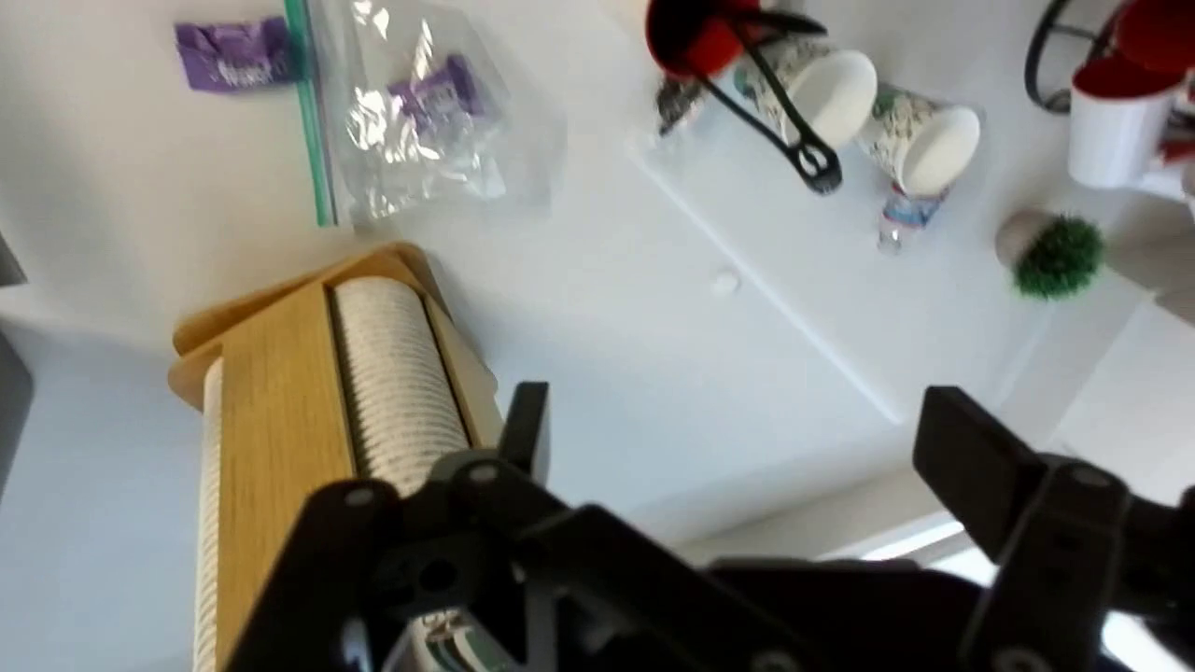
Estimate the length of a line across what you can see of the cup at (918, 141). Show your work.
Physical span ≈ 8.8 cm
Edges: (904, 191), (930, 100)
Span in pixels = √((930 − 904)² + (191 − 100)²) = 95 px
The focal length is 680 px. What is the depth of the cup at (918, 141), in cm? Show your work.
Distance from the camera = focal length × physical span ÷ span in pixels = 680 × 8.8 ÷ 95 = 63.0 cm
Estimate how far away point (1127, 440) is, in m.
1.169
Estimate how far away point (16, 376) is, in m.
0.529
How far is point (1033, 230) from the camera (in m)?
0.902
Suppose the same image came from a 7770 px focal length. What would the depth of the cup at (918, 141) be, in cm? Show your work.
Distance from the camera = focal length × physical span ÷ span in pixels = 7770 × 8.8 ÷ 95 = 719.7 cm
